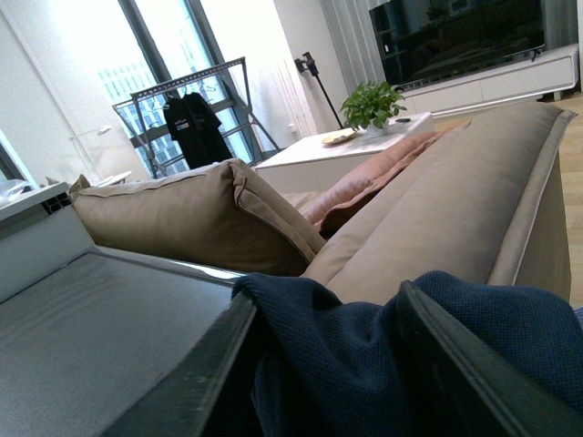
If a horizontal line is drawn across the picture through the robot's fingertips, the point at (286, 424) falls below it.
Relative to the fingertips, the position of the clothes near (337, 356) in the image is lower.
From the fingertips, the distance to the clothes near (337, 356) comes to 0.8 inches.
